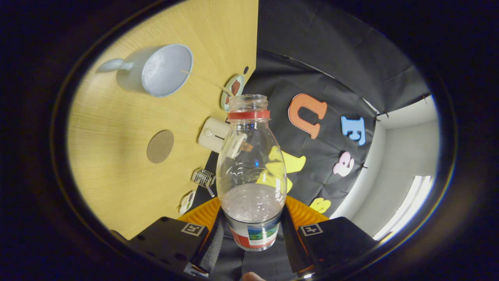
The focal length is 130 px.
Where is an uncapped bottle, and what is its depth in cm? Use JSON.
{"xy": [251, 168], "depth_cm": 9.0}
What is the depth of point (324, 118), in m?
0.890
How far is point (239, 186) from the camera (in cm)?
9.1
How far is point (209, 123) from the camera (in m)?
0.507
